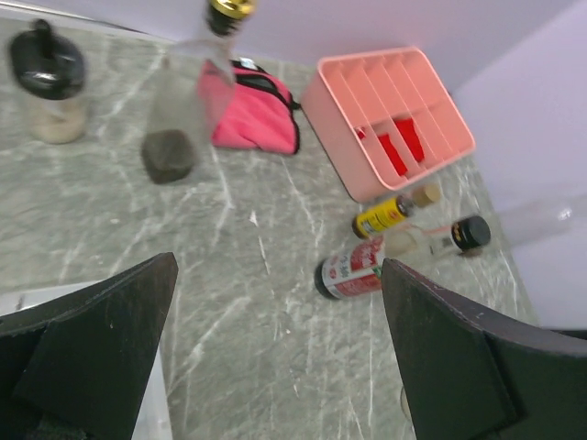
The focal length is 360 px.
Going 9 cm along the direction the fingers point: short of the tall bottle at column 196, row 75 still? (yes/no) Yes.
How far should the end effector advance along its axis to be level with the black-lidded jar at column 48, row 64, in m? 0.236 m.
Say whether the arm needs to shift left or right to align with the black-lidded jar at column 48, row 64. Left.
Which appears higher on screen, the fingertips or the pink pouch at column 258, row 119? The pink pouch at column 258, row 119.
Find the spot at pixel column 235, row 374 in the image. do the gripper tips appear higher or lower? Higher.
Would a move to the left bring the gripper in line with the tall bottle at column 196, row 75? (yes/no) Yes.
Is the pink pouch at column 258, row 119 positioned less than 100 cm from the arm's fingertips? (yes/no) Yes.
